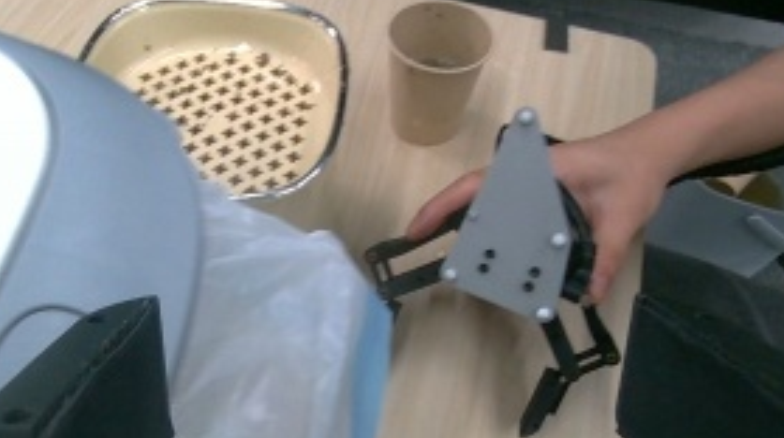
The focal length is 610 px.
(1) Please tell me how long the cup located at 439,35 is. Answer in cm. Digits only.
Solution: 9.7
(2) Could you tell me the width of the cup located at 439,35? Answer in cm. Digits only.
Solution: 5.9
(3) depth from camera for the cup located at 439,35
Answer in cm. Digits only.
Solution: 44.2
